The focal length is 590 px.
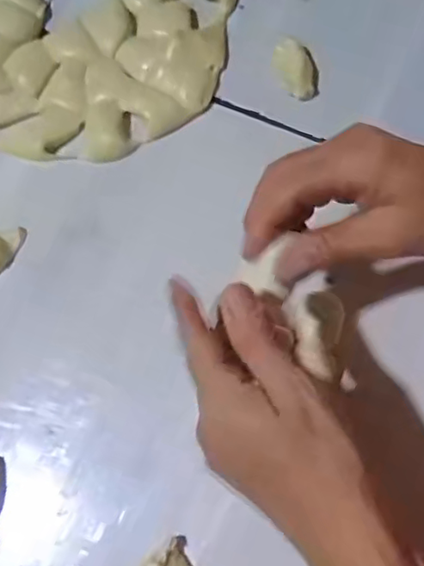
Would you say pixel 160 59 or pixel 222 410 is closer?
pixel 222 410

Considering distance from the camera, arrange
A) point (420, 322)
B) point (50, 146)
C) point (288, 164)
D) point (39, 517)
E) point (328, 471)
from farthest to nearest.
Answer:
point (39, 517), point (50, 146), point (420, 322), point (288, 164), point (328, 471)

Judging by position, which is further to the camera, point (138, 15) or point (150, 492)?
point (150, 492)

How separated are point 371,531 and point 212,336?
0.391 feet

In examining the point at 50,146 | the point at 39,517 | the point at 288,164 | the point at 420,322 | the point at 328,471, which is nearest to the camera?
the point at 328,471

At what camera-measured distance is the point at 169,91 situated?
0.47 m

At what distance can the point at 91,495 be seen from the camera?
748 mm

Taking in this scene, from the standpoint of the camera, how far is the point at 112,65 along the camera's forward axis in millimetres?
480

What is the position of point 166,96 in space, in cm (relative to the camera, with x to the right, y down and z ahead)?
(-3.4, -14.2, 46.3)

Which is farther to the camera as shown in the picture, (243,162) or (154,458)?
(154,458)

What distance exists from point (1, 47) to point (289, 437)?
391 millimetres

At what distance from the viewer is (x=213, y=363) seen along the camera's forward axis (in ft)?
0.96

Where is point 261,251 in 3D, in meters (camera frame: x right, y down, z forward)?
(0.026, -0.017, 0.313)

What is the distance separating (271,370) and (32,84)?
32.9cm

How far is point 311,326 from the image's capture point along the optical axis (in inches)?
15.09

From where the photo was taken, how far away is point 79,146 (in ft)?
1.53

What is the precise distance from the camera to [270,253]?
30.7 centimetres

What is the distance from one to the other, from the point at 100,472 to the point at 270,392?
549 mm

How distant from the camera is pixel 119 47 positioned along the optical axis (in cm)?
48.2

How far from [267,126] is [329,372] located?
0.20 m

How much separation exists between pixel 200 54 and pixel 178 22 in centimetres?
3.6

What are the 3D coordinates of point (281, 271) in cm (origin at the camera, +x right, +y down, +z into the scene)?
(3.7, -0.6, 30.6)

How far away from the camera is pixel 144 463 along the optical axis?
2.574ft
